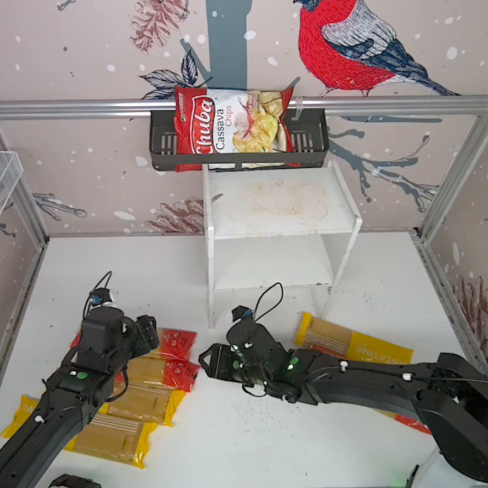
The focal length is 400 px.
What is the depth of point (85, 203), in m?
1.20
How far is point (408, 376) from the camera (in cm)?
51.0
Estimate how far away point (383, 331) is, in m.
1.01
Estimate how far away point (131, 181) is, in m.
1.13
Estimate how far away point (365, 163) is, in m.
1.11
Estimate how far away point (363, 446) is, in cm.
84.8
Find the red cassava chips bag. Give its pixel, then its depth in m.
(205, 120), 0.881 m
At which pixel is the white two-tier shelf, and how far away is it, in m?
(266, 230), 0.778 m
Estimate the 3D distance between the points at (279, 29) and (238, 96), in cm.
16.5
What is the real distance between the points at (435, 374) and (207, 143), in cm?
63.7
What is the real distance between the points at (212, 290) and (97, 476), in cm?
44.4
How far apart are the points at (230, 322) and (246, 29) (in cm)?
67.2
